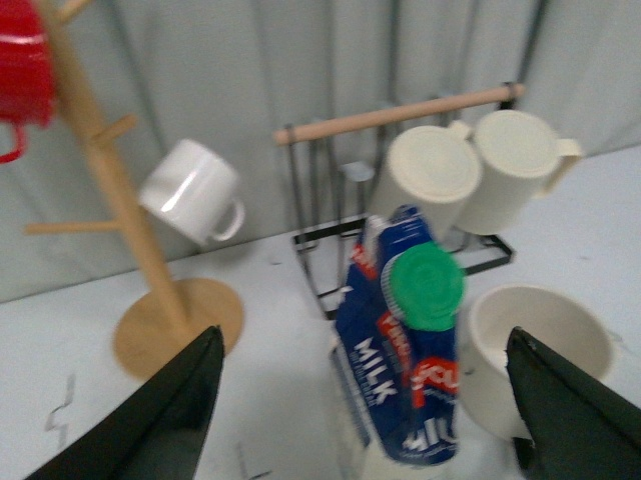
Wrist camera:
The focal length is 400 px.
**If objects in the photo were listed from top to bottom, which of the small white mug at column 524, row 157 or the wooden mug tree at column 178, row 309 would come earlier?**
the small white mug

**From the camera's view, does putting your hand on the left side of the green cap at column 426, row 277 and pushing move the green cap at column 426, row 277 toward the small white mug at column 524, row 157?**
yes

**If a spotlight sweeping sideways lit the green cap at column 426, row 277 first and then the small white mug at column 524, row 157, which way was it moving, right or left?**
right

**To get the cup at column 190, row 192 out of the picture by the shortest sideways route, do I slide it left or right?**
left

